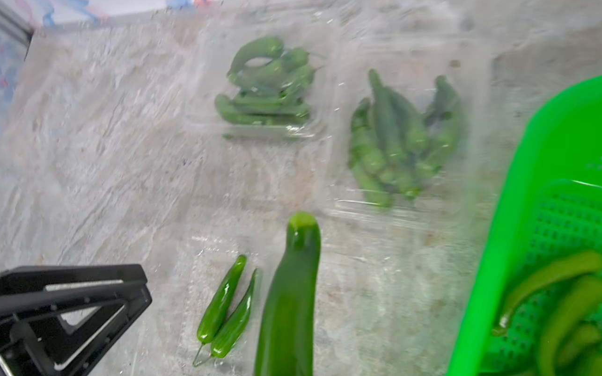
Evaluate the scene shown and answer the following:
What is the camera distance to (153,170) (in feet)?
1.453

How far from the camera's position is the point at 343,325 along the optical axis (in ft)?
1.030

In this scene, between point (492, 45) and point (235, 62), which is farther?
point (235, 62)

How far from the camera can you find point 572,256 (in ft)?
0.835

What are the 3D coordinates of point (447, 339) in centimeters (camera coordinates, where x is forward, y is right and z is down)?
(28.5, 13.6, 13.3)

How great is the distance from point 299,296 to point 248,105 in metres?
0.314

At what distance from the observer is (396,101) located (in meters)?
0.342

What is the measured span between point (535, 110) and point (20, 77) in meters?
0.816

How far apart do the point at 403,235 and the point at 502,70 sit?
0.195 metres

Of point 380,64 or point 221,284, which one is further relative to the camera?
point 380,64

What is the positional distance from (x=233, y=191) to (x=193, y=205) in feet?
0.192

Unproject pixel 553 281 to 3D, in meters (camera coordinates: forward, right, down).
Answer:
(0.252, 0.204, 0.072)

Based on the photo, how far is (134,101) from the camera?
1.618 ft

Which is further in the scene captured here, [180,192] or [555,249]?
[180,192]

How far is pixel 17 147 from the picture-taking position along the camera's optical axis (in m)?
0.544

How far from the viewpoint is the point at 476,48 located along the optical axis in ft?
1.201

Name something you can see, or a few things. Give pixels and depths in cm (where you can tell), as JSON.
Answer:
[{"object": "clear plastic tray", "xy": [197, 278]}, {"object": "glossy slender green pepper", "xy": [289, 307], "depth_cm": 8.4}, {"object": "bright green perforated basket", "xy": [475, 319], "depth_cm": 20.0}]

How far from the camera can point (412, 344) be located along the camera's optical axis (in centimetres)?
29.2
